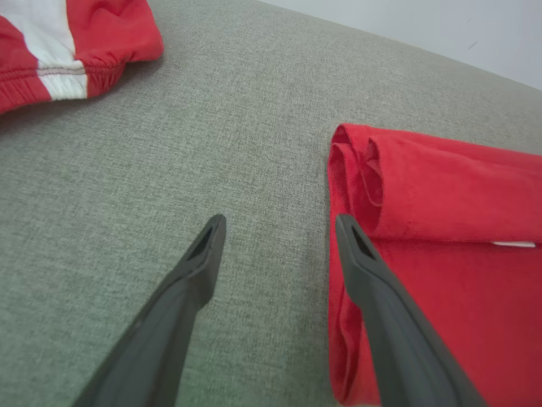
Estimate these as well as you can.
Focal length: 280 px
Q1. Please tell me the depth of point (480,252) as seen from the camera.
A1. Estimated at 139 millimetres.

Q2. From where this photo was taken, how far away is point (500,276)?
A2. Looks like 135 millimetres.

Q3. How far is point (252,139) from me, looking through this camera?
A3. Approximately 151 millimetres.

Q4. Tell me if point (525,211) is farther away than point (463,50).
A4. No.

Q5. I'd like to know the distance between point (252,139) and point (480,252).
A5. That's roughly 133 millimetres.

Q6. What's the depth of point (134,108) in this frame?
A6. The camera is 149 millimetres from point (134,108).

